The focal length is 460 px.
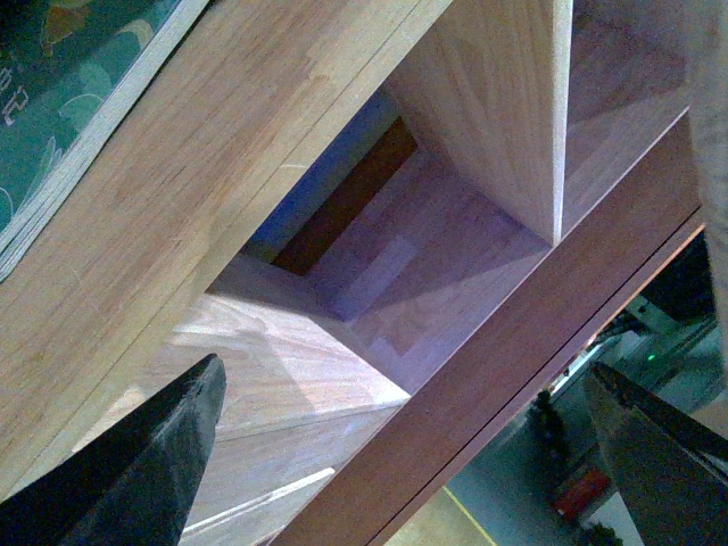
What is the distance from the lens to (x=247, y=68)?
6.47 inches

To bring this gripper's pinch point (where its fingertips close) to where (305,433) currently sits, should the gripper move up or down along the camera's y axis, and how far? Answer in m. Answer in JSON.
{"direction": "down", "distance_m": 0.130}

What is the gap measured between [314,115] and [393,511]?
0.778 m

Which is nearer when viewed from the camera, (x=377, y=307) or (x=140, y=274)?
(x=140, y=274)

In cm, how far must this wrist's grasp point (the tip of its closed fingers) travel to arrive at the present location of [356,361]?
55.1

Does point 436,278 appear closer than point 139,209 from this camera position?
No

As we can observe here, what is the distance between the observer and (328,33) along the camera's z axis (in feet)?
0.503

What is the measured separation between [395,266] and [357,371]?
0.639 ft

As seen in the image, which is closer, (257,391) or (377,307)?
(257,391)

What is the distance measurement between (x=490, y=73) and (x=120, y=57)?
26.7 cm

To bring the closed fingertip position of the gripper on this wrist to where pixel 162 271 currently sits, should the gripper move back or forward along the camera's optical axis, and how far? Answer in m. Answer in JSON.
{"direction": "forward", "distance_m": 0.067}

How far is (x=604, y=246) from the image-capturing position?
683mm

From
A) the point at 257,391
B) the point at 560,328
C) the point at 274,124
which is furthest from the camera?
the point at 560,328

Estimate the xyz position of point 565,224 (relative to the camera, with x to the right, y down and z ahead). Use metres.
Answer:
(0.281, -0.076, 0.627)

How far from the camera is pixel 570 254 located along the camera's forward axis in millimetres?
701

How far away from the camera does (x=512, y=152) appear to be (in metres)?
0.453

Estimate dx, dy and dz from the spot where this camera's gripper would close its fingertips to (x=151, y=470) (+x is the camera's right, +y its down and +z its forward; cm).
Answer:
(-4.3, 0.9, -2.9)

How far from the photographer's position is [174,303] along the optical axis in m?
0.182

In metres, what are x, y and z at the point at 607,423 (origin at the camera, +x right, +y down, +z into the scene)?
(0.051, 0.030, 0.094)

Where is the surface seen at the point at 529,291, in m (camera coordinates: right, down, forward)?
(0.264, 0.020, 0.722)

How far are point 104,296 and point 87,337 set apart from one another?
17 millimetres

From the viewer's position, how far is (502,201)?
0.646 m

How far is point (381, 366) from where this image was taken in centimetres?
71.6

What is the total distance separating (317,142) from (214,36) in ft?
0.183

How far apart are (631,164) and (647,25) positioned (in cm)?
18.4

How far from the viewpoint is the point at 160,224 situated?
0.169 metres

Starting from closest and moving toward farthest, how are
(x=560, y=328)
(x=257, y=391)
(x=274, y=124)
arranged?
(x=274, y=124)
(x=257, y=391)
(x=560, y=328)
